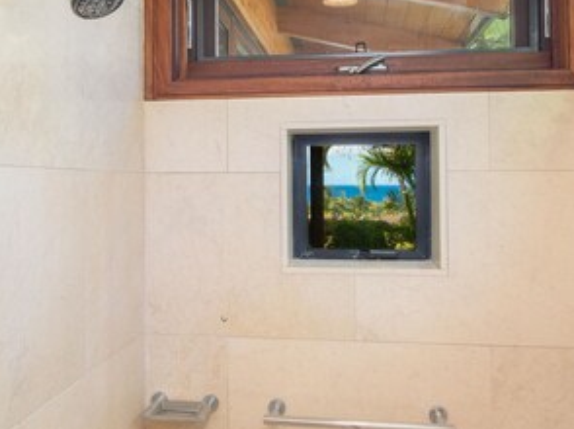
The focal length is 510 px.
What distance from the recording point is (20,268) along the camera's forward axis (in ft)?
2.79

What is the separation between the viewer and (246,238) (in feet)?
4.40

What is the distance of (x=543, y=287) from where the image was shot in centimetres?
128

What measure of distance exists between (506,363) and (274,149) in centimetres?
79

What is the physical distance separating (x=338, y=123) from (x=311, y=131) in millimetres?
77

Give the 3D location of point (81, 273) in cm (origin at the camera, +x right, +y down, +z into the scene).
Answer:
(-42, 12, 104)

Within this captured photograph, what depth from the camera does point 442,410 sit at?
1.30 m

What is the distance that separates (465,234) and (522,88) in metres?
0.39

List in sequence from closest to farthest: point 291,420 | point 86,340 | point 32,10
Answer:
point 32,10 → point 86,340 → point 291,420

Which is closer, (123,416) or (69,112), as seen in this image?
(69,112)

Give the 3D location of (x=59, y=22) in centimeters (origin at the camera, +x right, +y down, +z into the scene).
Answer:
(-43, -36, 94)

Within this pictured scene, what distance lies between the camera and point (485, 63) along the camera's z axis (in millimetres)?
1318

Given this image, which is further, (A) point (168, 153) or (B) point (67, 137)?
(A) point (168, 153)

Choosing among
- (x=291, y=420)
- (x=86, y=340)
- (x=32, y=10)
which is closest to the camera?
(x=32, y=10)

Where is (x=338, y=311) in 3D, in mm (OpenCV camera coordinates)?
(131, 244, 1328)

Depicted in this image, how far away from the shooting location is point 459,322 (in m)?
1.30

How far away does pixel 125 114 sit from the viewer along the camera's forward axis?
123cm

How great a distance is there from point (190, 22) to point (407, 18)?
0.59m

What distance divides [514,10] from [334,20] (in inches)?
18.7

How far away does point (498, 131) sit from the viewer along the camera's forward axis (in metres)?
1.27

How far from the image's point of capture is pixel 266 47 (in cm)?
141

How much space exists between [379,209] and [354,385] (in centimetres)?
47

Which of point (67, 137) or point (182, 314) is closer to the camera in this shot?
point (67, 137)
